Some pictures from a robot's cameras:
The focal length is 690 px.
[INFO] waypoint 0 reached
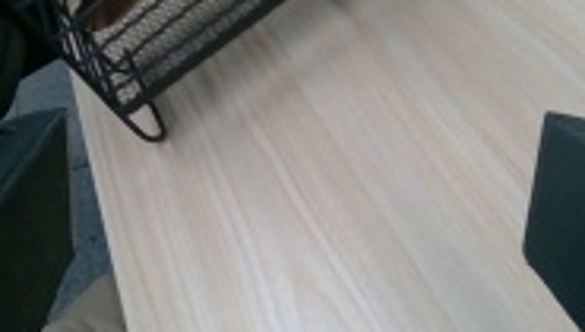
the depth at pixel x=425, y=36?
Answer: 27.8 centimetres
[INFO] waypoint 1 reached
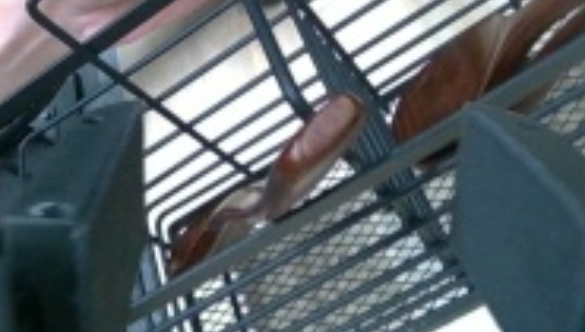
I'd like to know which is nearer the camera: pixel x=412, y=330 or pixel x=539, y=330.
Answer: pixel x=539, y=330
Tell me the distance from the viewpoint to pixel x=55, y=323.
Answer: 7.3 centimetres
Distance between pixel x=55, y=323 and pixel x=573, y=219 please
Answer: 5.6 centimetres
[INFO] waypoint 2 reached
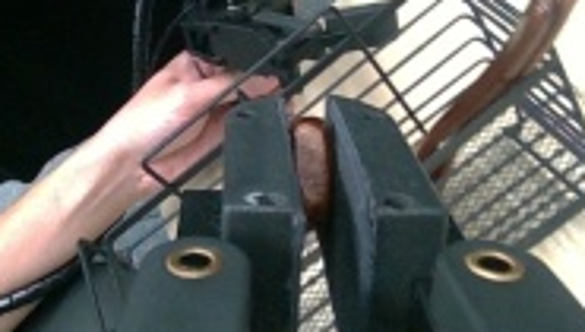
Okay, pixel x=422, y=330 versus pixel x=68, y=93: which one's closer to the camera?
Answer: pixel x=422, y=330
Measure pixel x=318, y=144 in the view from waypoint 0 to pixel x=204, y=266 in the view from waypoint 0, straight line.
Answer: 6.5 centimetres
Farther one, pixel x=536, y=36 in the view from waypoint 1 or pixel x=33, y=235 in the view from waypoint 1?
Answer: pixel x=536, y=36 in the view from waypoint 1
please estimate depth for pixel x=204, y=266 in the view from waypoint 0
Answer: 26.4 centimetres
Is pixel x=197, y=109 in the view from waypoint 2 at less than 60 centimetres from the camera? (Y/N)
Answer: Y
